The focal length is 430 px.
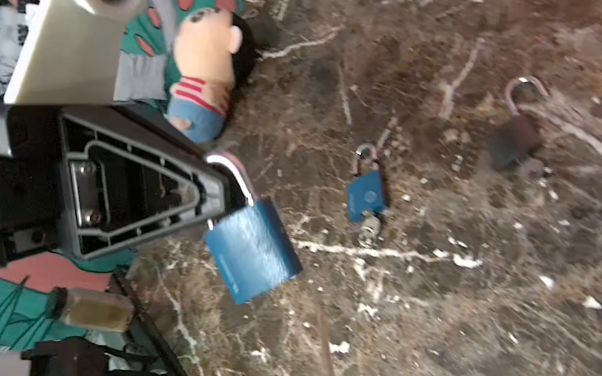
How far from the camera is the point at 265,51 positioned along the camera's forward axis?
635 millimetres

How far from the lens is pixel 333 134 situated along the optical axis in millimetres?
458

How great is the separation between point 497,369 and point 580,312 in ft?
0.200

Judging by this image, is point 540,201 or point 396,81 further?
point 396,81

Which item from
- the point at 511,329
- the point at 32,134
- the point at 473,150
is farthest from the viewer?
the point at 473,150

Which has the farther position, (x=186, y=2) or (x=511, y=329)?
(x=186, y=2)

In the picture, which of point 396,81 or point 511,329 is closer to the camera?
point 511,329

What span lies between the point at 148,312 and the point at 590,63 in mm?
601

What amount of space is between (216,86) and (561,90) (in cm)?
44.9

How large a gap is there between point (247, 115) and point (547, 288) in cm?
45.4

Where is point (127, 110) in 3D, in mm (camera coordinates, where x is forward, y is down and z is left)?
(224, -34, 83)

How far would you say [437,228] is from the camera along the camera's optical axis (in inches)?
12.79

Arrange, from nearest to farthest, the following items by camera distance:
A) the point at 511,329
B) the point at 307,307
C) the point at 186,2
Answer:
the point at 511,329, the point at 307,307, the point at 186,2

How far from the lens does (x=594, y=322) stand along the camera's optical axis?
0.736 ft

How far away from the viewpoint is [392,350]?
317mm

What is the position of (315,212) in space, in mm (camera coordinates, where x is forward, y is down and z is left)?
(441, 26, -17)

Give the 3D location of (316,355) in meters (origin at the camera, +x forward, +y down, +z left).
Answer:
(0.373, 0.142, -0.016)

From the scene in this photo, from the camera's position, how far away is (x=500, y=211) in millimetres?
292

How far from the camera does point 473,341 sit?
0.273 metres

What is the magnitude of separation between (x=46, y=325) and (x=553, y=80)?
2.626ft

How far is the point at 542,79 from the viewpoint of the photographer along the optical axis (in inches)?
11.91

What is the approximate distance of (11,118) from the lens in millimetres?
187

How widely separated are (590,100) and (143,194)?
0.282m
